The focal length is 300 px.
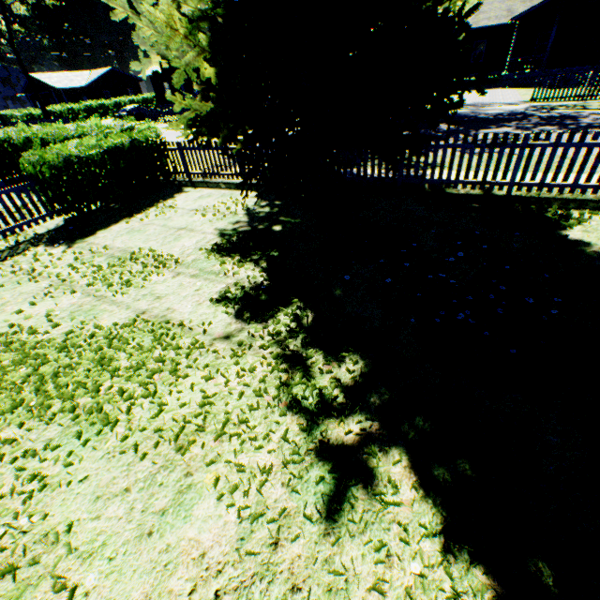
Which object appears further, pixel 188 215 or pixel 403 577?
pixel 188 215

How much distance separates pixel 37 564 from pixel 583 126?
18594 millimetres

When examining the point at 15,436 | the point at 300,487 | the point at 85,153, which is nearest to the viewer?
the point at 300,487

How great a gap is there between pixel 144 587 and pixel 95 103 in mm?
61117

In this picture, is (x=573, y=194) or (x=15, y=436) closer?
(x=15, y=436)

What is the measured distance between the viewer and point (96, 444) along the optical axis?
3010mm

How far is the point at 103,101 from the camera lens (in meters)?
46.1

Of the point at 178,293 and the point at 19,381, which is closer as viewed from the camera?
the point at 19,381

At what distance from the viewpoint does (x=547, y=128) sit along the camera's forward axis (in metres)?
12.1

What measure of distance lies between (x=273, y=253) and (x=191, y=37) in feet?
11.4

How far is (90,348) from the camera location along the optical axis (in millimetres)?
4102

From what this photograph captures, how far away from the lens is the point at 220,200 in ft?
29.2

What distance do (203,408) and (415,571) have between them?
7.47 ft

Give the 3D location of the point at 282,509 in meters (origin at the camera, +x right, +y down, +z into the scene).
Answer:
(-0.14, 1.65, 2.37)

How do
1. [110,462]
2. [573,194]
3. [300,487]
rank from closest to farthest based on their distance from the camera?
[300,487] → [110,462] → [573,194]

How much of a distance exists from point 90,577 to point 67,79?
71200 mm

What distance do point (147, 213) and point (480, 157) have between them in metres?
8.71

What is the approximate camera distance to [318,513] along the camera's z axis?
236cm

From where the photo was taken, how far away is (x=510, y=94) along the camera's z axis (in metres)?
22.3

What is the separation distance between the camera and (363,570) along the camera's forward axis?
2066mm

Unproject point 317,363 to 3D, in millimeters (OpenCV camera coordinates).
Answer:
(202, 737, 3496)

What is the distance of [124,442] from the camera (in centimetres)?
301

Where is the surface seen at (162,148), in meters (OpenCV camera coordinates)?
(-4.70, -5.18, 10.27)
